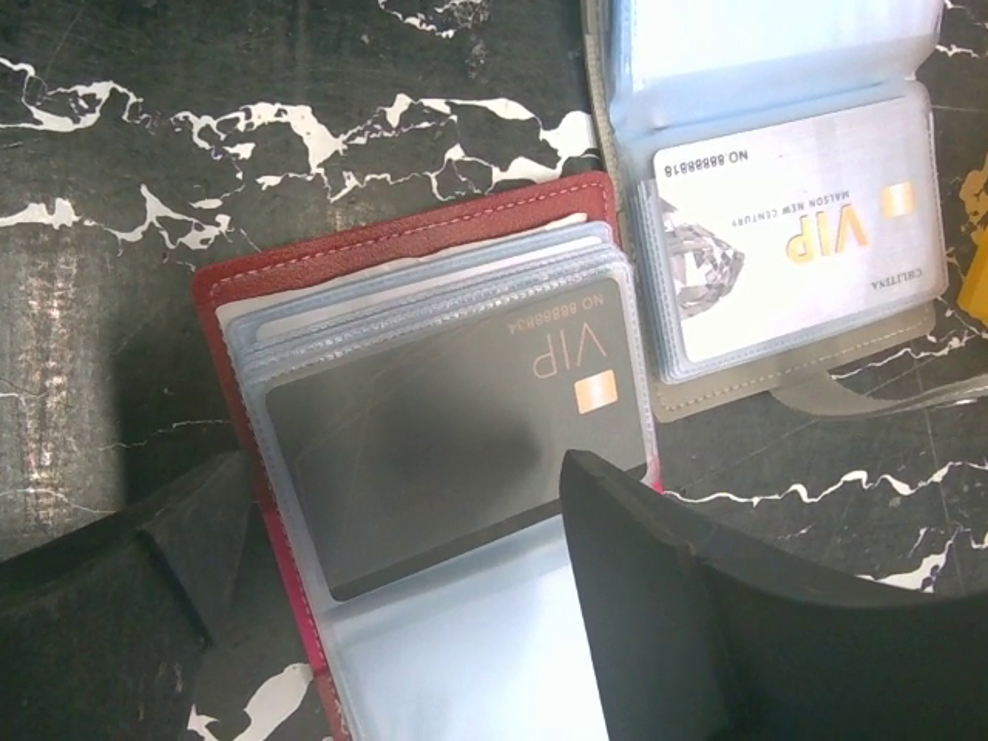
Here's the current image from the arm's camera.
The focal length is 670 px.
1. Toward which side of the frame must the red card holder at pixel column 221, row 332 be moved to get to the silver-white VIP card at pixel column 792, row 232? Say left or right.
Right
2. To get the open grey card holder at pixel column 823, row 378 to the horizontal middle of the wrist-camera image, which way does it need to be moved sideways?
Left
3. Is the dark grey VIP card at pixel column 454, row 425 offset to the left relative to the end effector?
No
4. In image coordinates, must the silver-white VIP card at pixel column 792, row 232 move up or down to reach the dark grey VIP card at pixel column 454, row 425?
Down
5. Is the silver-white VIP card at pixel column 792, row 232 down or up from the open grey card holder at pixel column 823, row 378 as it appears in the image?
Up
